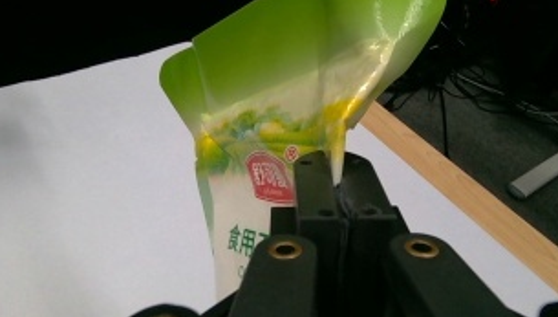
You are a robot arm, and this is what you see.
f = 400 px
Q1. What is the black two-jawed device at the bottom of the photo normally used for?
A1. It is normally used for gripping and holding objects.

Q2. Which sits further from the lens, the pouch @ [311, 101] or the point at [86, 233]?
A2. point at [86, 233]

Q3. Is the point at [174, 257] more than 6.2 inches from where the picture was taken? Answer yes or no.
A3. yes

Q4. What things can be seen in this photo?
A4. A green and white packet, a black gripper, a white surface with a wooden edge, and some dark cables are in view.

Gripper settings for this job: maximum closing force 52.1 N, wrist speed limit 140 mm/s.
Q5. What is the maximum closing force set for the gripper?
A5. The maximum closing force is 52.1 N.

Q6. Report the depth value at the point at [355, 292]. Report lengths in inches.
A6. 3.2

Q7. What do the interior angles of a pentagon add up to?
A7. The interior angles of a pentagon add up to 540 degrees.

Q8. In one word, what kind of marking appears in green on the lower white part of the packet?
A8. Text

